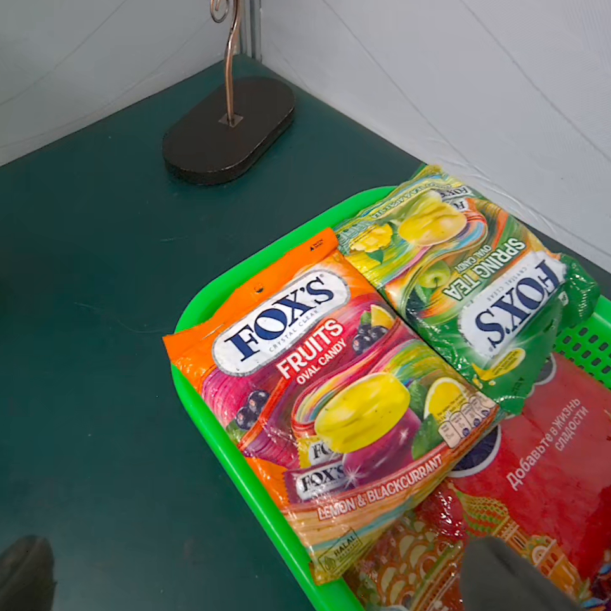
**Does a 5 centimetres opening suffice to grasp the orange bag located at [352, 418] across its width? Write 1 for yes and 0 for no.**
0

**Which is further off, the green bag located at [454, 262] or the orange bag located at [352, 418]? Use a full sentence.**
Measured from the camera, the farther of the green bag located at [454, 262] and the orange bag located at [352, 418] is the green bag.

